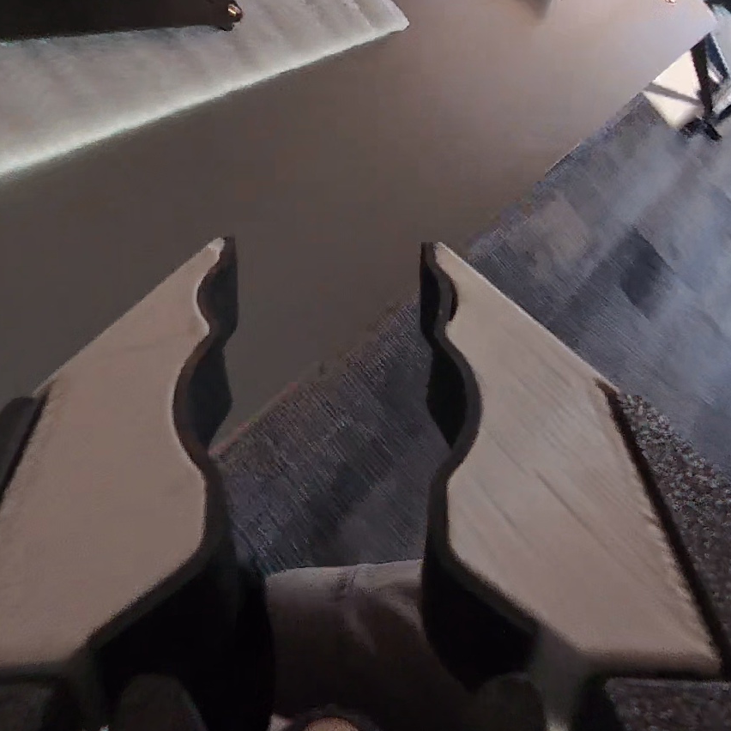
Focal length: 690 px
Operator: Depth reading at the surface at (629, 261)?
Robot: 1.798 metres
Operator: How far off is the surface at (57, 401) from whoever took this picture?
Robot: 0.091 metres
Operator: The surface at (645, 391) is less than 2 metres from camera, true?
Robot: yep
Operator: Taking 1 metre as the threshold, is the surface at (550, 294) beyond it from the camera?
Robot: yep
